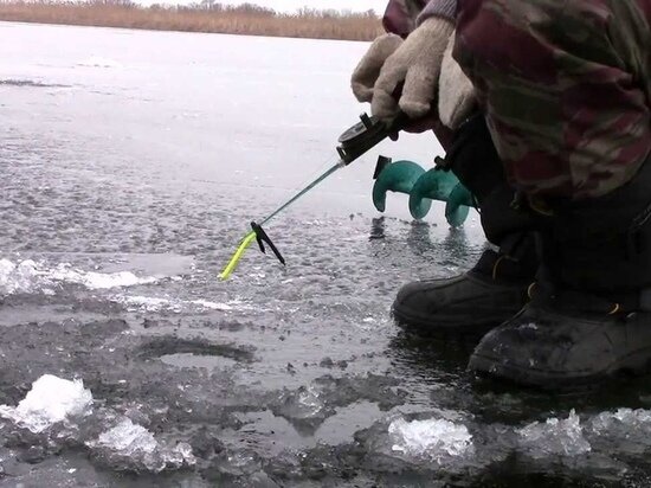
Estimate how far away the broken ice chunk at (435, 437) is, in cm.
120.9
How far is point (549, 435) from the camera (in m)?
1.238
